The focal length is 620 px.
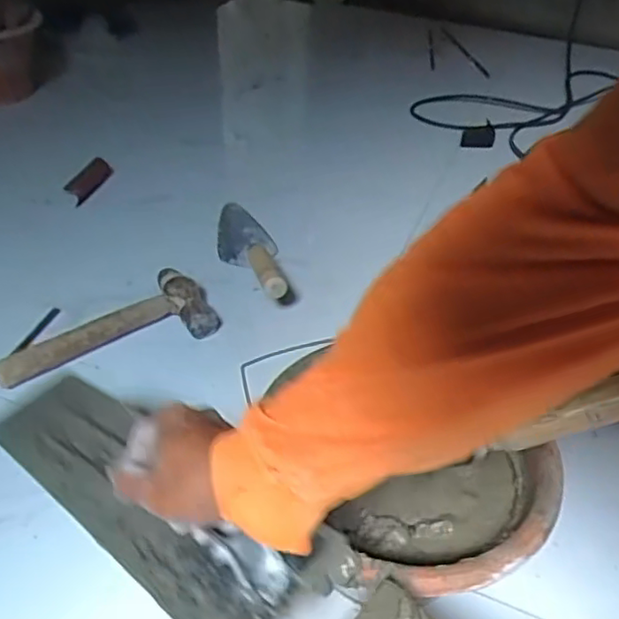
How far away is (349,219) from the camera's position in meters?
1.42

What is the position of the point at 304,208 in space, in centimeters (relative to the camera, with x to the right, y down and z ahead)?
(-1.1, -22.1, 135.8)

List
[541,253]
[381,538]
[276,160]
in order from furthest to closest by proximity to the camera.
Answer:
[276,160]
[381,538]
[541,253]

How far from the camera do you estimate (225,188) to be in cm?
133.7

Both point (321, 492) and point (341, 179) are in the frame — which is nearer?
point (321, 492)

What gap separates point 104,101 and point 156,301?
858 millimetres

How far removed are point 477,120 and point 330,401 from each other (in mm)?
1326

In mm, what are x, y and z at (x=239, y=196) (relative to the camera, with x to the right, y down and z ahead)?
(-150, -241, 1329)

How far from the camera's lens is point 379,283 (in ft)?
0.92

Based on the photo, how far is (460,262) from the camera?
24.5cm

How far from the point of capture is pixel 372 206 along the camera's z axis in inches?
56.21

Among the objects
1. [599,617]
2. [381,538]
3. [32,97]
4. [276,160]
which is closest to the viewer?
[381,538]

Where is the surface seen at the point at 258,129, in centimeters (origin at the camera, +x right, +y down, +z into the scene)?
(-11.7, -41.3, 142.7)

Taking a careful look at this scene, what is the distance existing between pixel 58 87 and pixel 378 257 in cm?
91.3

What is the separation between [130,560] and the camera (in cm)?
42.9

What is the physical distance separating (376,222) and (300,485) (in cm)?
116.1

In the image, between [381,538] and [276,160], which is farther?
[276,160]

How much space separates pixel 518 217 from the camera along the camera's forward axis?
8.93 inches

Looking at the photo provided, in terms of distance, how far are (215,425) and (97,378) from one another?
0.47 m

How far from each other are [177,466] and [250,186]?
1.02m

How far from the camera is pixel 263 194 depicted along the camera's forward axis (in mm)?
1316

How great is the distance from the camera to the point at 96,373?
0.81m
